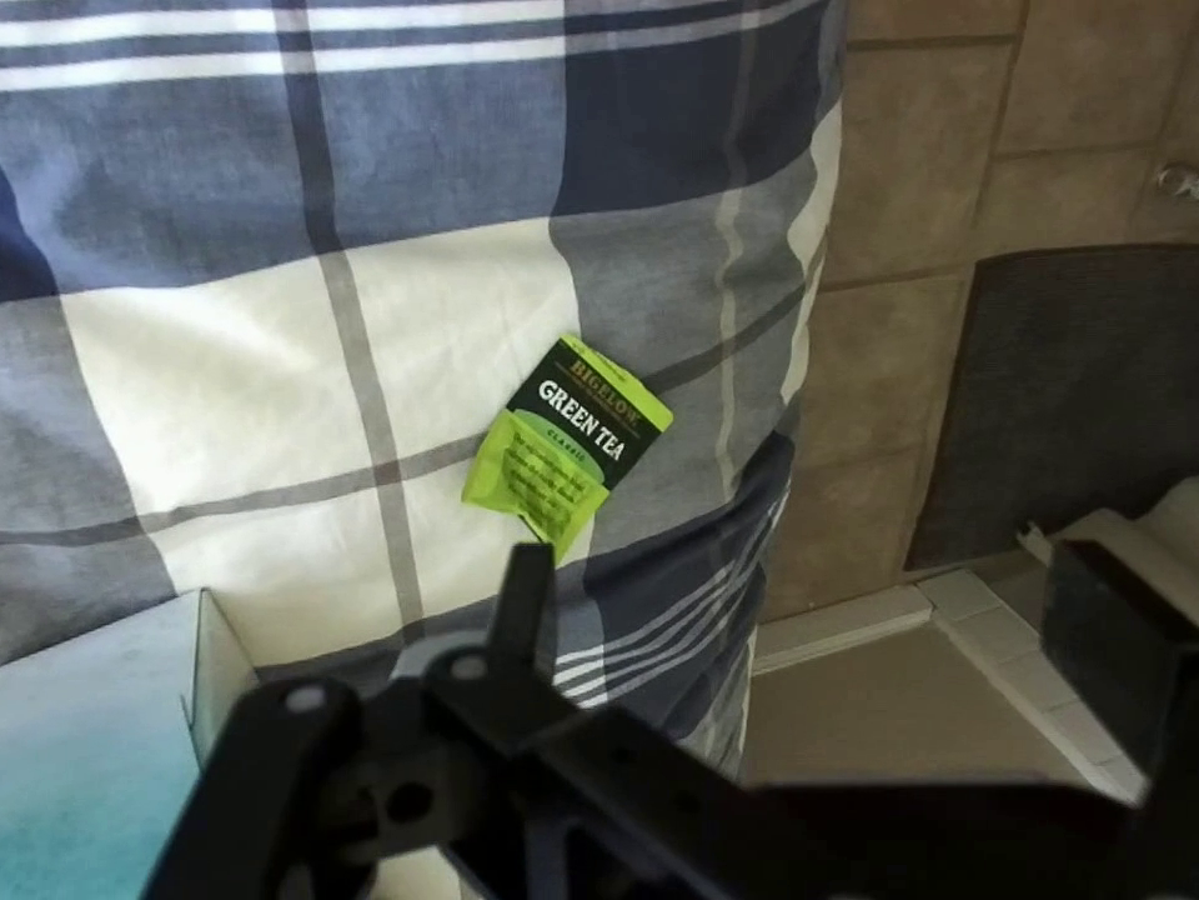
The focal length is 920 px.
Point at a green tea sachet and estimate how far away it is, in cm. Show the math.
Location: (580, 423)
Endpoints: (507, 512), (622, 370)
Size in the image = sqrt((622 - 507)**2 + (512 - 370)**2) = 183 px
Physical size ~ 7.0 cm
Distance from the camera = focal length * physical size / size in the image = 920 * 7.0 / 183 = 35.2 cm
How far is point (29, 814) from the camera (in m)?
0.249
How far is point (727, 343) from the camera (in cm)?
39.0
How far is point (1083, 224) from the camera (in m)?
1.364
